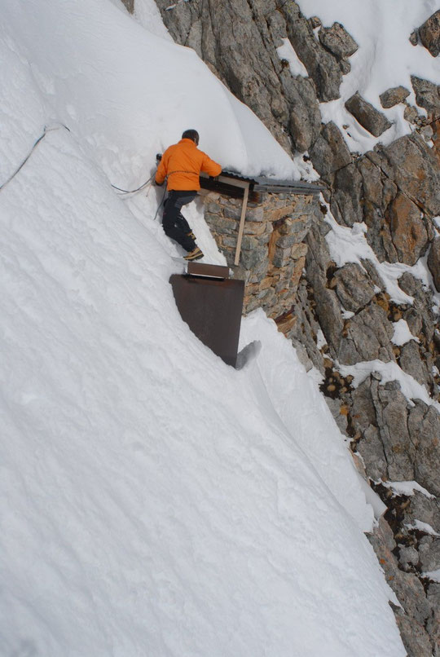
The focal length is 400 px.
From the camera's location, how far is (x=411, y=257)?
40.4ft

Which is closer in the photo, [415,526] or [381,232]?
[415,526]

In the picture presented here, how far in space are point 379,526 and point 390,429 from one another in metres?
2.71

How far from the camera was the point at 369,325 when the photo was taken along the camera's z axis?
37.2ft

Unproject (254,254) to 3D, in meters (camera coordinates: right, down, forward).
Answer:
(0.57, -1.20, 6.59)

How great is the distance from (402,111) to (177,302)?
12.8 metres

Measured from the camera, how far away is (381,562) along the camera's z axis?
7.08 metres

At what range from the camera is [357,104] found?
42.7 ft

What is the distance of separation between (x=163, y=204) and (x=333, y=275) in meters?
7.17

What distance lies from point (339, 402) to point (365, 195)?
21.4 ft

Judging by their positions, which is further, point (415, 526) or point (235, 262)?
point (415, 526)

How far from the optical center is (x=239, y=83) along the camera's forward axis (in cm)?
1189

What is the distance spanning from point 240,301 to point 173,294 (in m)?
0.80

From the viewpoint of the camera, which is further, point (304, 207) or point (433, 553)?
point (433, 553)

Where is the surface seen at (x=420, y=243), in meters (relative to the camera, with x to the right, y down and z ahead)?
(6.06, -2.58, 12.23)

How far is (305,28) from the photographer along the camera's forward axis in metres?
12.9

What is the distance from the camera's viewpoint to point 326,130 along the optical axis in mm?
12984

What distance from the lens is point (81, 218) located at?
3.62 m

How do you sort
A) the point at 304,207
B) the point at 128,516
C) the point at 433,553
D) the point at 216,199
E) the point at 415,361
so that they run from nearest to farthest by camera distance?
the point at 128,516
the point at 216,199
the point at 304,207
the point at 433,553
the point at 415,361

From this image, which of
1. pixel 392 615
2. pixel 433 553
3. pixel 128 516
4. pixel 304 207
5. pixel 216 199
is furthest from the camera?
pixel 433 553

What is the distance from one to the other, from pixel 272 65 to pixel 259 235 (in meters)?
8.96

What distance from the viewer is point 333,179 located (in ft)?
42.2

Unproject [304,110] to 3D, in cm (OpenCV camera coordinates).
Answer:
(264, -683, 1264)
